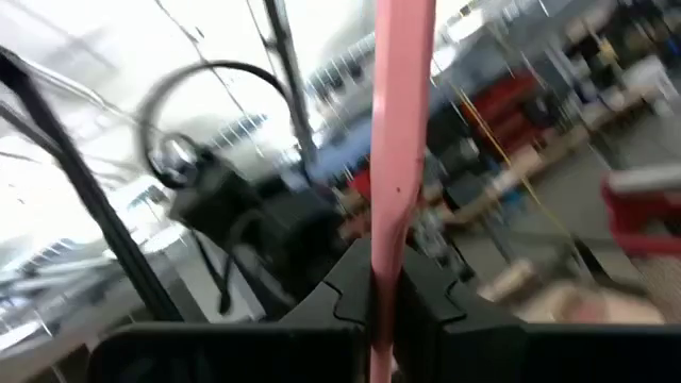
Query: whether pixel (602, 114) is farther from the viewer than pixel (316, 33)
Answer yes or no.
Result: No.
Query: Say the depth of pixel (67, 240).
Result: 397 cm.
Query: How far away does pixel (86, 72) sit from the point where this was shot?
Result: 257 cm.
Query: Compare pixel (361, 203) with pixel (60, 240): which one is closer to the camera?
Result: Pixel (361, 203).
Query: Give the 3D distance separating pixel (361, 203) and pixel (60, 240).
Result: 370 cm.
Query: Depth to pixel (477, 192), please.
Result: 244 cm.
